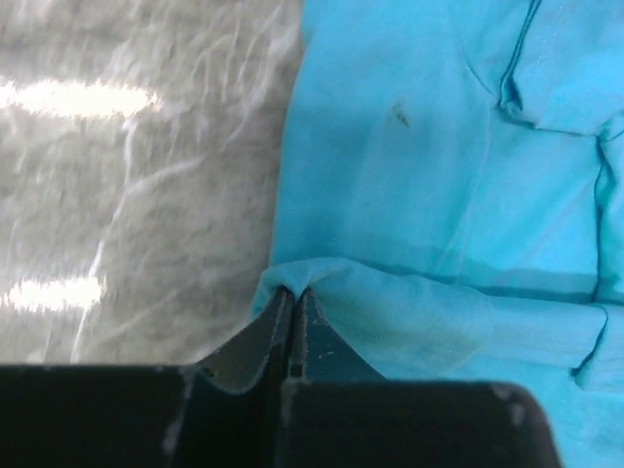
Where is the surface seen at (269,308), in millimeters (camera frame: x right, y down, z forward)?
(-12, 21, 120)

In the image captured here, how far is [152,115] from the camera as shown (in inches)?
6.03

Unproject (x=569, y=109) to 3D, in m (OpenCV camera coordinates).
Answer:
(0.117, -0.056, 0.191)

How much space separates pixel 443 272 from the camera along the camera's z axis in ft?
0.644

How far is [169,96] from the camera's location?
0.154 metres

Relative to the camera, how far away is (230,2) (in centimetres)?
15.3

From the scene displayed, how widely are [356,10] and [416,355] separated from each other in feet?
0.471

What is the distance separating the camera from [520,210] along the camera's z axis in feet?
0.668

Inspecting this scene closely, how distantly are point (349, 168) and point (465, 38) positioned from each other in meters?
0.070

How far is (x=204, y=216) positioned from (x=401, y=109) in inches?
3.55

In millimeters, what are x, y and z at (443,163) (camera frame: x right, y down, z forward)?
(57, -31, 184)

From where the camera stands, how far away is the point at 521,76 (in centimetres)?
17.3

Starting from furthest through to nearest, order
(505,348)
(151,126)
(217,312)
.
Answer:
1. (505,348)
2. (217,312)
3. (151,126)

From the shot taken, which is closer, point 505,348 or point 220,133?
point 220,133

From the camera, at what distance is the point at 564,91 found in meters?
0.191

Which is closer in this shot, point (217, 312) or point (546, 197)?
point (217, 312)

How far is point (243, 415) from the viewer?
46 mm

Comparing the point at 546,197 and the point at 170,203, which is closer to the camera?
the point at 170,203

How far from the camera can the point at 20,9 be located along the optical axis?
136 millimetres

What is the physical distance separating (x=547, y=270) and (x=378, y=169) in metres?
0.111

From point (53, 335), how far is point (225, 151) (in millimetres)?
96

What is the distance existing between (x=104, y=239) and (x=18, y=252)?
2.9 cm

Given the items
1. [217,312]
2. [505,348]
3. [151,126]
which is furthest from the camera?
[505,348]
